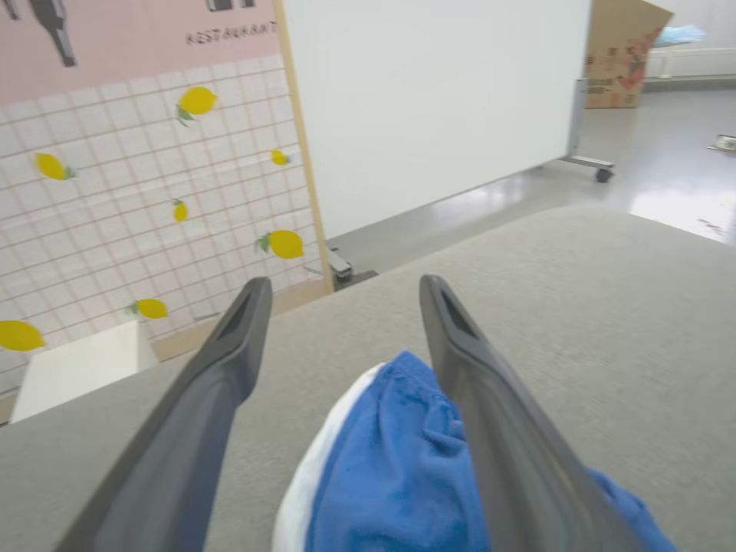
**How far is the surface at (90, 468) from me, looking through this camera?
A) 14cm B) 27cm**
B

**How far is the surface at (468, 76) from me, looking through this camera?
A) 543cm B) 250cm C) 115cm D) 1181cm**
C

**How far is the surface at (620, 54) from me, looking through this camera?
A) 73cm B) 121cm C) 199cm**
C

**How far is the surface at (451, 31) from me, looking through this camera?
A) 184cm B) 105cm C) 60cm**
B

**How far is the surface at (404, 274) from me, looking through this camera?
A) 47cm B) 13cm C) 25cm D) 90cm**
A

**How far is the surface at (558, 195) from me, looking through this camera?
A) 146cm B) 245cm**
A

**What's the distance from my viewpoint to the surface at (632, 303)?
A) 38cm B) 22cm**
A

